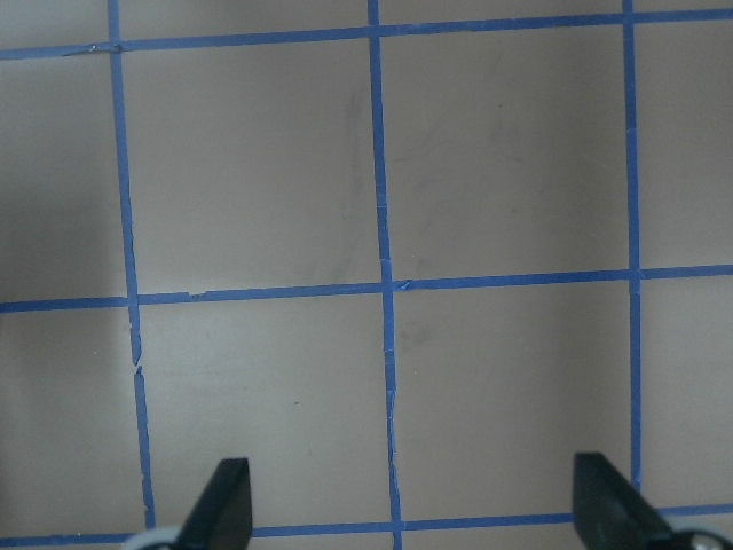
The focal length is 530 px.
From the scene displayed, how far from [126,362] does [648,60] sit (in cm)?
56.6

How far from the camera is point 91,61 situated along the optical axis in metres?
0.493

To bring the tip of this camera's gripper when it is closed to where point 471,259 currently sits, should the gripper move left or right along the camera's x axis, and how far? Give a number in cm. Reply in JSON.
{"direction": "right", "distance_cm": 8.5}

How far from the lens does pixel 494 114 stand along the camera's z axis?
1.619ft

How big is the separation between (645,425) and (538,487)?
0.119m

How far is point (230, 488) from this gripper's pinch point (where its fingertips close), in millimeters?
56

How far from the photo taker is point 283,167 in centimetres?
49.7

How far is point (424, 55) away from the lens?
49.0cm

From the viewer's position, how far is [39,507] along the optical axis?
20.36 inches

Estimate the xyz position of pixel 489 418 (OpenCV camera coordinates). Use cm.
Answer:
(11.7, 13.6, 51.1)

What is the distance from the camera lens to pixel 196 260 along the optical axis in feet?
1.651

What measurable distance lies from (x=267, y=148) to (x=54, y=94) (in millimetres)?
206

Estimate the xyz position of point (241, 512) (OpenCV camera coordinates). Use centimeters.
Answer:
(-3.2, 6.0, 13.5)

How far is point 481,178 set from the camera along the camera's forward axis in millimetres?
497

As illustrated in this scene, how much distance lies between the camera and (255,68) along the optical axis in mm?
492

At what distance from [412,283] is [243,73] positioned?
25.1cm

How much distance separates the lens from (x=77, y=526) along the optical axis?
0.518 metres

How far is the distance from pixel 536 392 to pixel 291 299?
0.251 m

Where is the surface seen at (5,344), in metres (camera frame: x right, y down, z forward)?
(-0.349, 0.065, 0.508)

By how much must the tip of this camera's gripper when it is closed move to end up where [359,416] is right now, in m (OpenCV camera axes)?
(-0.021, 0.076, 0.351)

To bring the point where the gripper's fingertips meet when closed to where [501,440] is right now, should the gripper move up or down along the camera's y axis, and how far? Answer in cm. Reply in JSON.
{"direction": "down", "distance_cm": 10.0}

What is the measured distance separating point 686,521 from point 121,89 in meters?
0.680
